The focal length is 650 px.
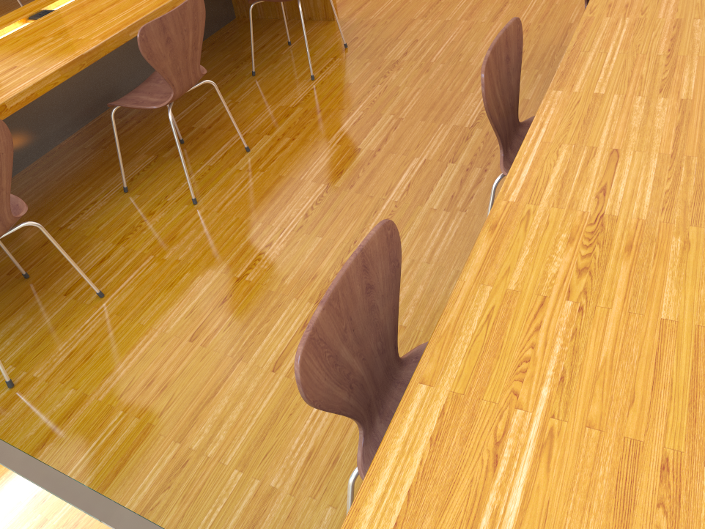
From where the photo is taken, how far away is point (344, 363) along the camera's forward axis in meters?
1.08

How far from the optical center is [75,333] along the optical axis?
6.84 feet

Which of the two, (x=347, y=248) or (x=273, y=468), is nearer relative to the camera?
(x=273, y=468)

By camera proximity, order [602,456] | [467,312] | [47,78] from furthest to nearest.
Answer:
1. [47,78]
2. [467,312]
3. [602,456]

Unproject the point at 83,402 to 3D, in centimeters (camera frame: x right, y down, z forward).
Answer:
(-77, 40, 185)

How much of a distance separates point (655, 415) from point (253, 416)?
1.10 meters

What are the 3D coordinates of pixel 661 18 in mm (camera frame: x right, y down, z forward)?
(891, -709, 1888)

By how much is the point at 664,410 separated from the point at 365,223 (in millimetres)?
1534

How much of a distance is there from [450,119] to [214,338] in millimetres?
1481

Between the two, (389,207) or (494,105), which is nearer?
(494,105)

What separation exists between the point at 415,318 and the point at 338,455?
0.51 meters

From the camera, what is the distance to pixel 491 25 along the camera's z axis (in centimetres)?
359

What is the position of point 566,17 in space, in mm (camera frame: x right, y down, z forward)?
(1159, -1337, 3535)

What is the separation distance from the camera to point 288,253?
2.26 metres

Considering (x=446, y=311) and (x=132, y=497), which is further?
(x=132, y=497)

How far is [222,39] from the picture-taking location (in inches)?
157

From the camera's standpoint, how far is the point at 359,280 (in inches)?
43.8

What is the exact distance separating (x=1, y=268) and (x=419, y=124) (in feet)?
5.81

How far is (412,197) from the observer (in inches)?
95.4

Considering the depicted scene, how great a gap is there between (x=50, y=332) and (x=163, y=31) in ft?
3.57

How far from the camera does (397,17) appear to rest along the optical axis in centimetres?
386

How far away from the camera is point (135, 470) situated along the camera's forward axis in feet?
5.42

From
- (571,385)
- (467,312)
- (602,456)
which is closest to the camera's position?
(602,456)
